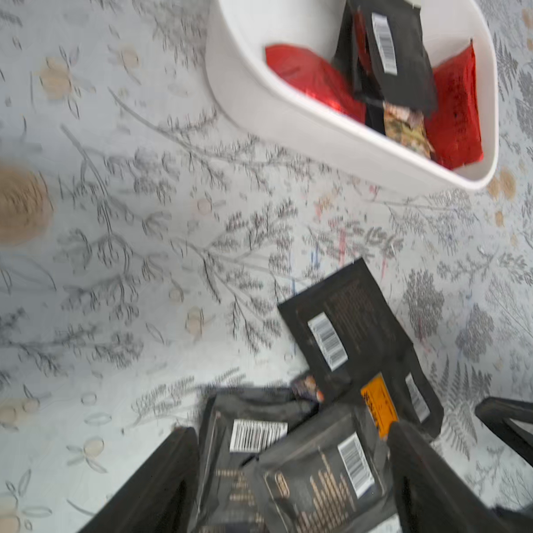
Does the big barcode sachet at x=352, y=339 appear somewhere other than left of the photo's centre? -> yes
Should an alarm that triggers when the big barcode sachet at x=352, y=339 is right of the gripper in the camera view stay silent? -> no
